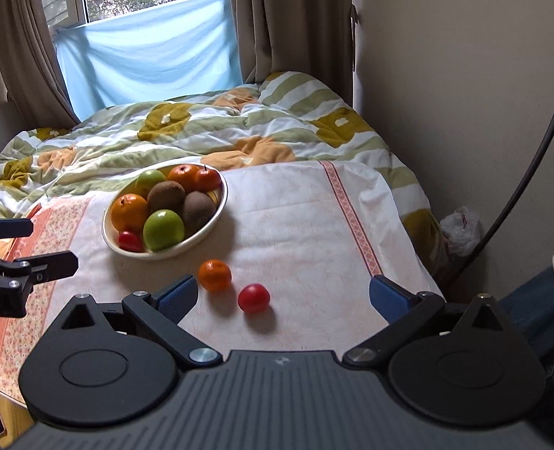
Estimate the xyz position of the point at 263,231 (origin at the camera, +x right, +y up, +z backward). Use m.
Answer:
(-0.019, -0.008, -0.361)

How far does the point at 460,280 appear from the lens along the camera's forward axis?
0.76m

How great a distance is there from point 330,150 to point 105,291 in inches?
28.07

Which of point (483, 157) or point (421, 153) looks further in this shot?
point (421, 153)

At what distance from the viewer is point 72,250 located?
349mm

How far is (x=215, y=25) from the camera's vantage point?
117.3 centimetres

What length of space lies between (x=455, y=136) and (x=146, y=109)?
124.8cm

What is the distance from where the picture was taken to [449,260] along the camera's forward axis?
672mm

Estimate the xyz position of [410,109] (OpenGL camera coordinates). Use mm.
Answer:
(523, 450, -892)

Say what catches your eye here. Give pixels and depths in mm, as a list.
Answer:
- bed (205, 125): 884 mm
- cloth-covered table (313, 223): 366 mm
- small mandarin (215, 275): 283 mm

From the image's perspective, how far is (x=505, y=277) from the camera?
0.54 meters

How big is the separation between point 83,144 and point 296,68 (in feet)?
3.56

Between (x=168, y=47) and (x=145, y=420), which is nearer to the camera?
(x=145, y=420)

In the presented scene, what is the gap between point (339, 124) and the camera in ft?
2.88

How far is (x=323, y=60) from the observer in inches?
48.41

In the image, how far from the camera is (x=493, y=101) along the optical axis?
0.48m

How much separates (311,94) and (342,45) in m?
0.46

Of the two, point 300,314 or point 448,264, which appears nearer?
point 300,314
